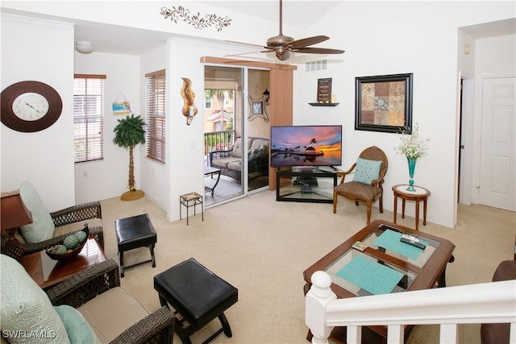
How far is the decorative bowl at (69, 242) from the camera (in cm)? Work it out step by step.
Opposite edges: (47, 255), (89, 229)
Real span across the line of sight: about 40.0 cm
Apparent span = sqrt((89 - 47)^2 + (255 - 229)^2) = 49 px
Focal length: about 310 px
Distance = focal length * real span / apparent span = 310 * 40.0 / 49 = 253.1 cm
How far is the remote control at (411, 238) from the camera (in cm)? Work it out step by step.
Opposite edges: (402, 235), (419, 240)
Real span across the line of sight: about 18.0 cm
Apparent span = sqrt((419 - 402)^2 + (240 - 235)^2) = 18 px
Distance = focal length * real span / apparent span = 310 * 18.0 / 18 = 310.0 cm
